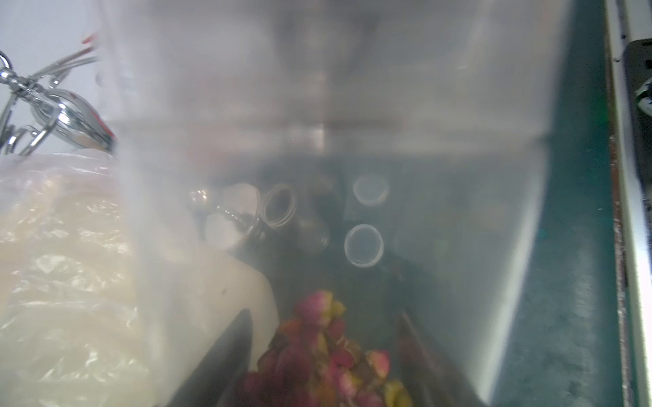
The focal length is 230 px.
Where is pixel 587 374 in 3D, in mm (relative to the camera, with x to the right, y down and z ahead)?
(227, 143, 195)

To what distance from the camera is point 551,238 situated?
0.805 feet

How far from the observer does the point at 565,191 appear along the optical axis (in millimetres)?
258

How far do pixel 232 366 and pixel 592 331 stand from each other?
1.011ft

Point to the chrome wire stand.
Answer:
[52,109]

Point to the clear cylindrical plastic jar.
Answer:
(318, 105)

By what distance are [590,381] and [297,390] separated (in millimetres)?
278

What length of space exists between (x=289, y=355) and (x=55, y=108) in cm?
33.9

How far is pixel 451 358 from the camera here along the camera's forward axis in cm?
23.8

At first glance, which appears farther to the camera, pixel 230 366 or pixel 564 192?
pixel 564 192

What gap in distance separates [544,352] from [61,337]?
1.120 ft

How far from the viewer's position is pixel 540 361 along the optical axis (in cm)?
21.0

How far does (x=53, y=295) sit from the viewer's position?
92 mm

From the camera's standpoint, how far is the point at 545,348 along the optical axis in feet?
0.696

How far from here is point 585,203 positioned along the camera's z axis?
0.809 ft

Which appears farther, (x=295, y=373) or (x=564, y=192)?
(x=564, y=192)

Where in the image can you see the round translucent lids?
(363, 250)

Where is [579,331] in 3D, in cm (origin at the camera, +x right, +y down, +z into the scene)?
(23.5, 11.5, 20.8)

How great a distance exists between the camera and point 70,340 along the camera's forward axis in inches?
3.51

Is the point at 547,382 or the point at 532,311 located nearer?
the point at 547,382
